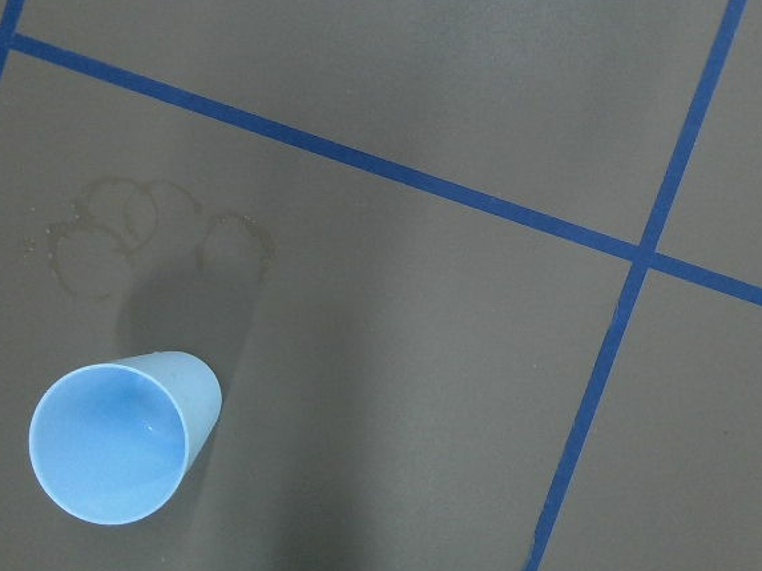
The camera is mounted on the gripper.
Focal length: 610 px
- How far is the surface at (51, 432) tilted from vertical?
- 5 deg.
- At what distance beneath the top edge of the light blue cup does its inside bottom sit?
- 8 centimetres.
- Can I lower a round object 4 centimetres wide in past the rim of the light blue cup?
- Yes.
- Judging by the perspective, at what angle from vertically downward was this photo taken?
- 7 deg.
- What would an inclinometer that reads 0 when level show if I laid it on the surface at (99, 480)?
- 85 deg.
